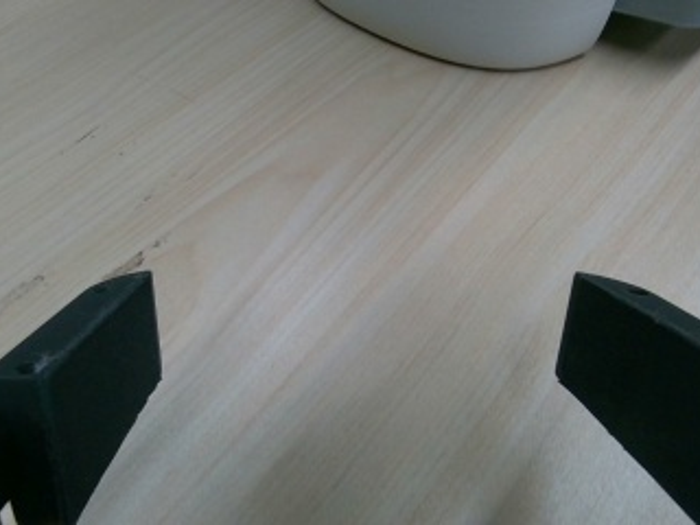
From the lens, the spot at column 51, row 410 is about 0.060 meters away.
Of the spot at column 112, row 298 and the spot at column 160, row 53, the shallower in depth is the spot at column 112, row 298.
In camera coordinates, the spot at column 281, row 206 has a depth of 0.174 meters.
